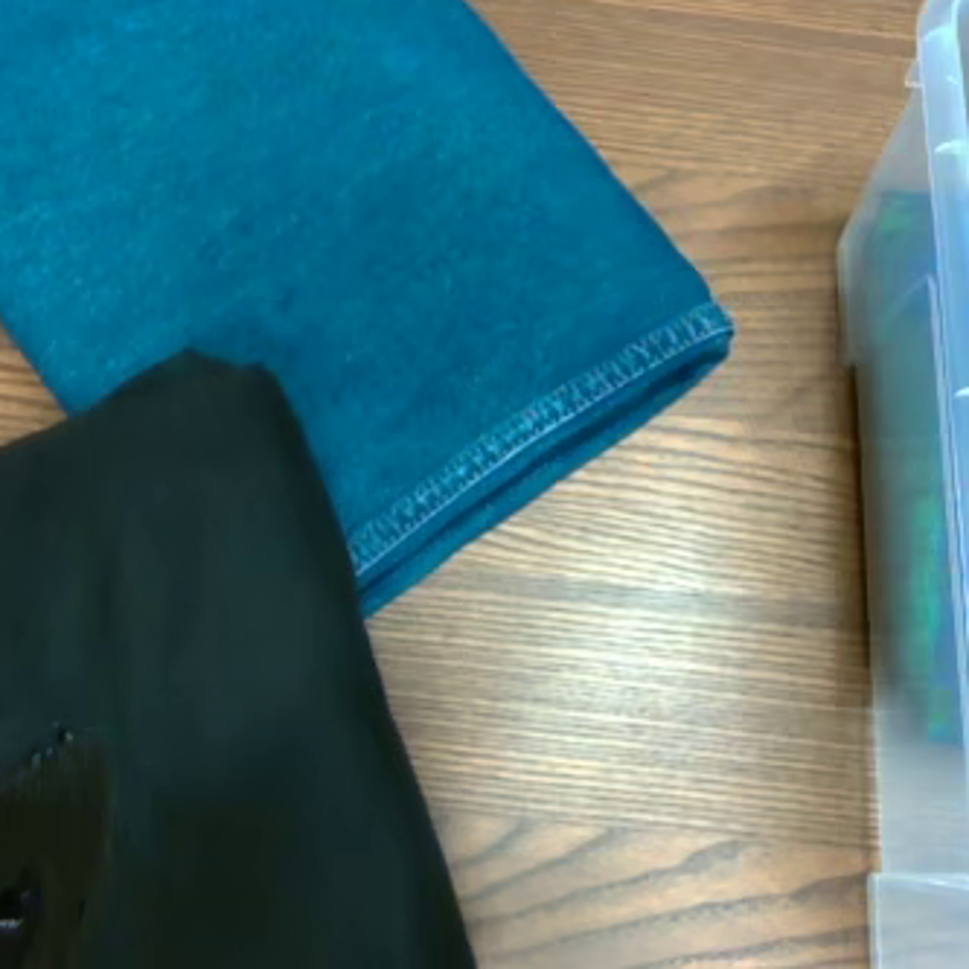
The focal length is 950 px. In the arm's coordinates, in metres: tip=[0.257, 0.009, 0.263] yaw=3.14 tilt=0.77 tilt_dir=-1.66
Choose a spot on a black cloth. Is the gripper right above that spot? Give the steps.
Black cloth: at (138, 580)
Where the gripper would land: (492, 757)
Error right in the picture ≈ -0.113 m
Error up in the picture ≈ 0.052 m
Picture right, in the arm's axes = (cos(yaw), sin(yaw)) = (cos(3.14), sin(3.14)) = (-1.000, 0.002)
Picture up, in the arm's axes = (-sin(yaw), cos(yaw)) = (-0.002, -1.000)
Move = error right * picture right + error up * picture up = -0.113 * (-1.000, 0.002) + 0.052 * (-0.002, -1.000) = (0.113, -0.052) m
Goal = tip + move = (0.257, 0.009) + (0.113, -0.052) = (0.370, -0.043) m
Length of the move = sqrt(0.113^2 + (-0.052)^2) = 0.124 m
Lined up (within 0.02 m)? 0.124 >= 0.02, so no
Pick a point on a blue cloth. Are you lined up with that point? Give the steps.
Blue cloth: at (237, 158)
Where the gripper would land: (492, 757)
Error right in the picture ≈ -0.104 m
Error up in the picture ≈ 0.218 m
Picture right, in the arm's axes = (cos(yaw), sin(yaw)) = (cos(3.14), sin(3.14)) = (-1.000, 0.002)
Picture up, in the arm's axes = (-sin(yaw), cos(yaw)) = (-0.002, -1.000)
Move = error right * picture right + error up * picture up = -0.104 * (-1.000, 0.002) + 0.218 * (-0.002, -1.000) = (0.104, -0.218) m
Goal = tip + move = (0.257, 0.009) + (0.104, -0.218) = (0.361, -0.209) m
Length of the move = sqrt(0.104^2 + (-0.218)^2) = 0.242 m
Lined up (within 0.02 m)? 0.242 >= 0.02, so no
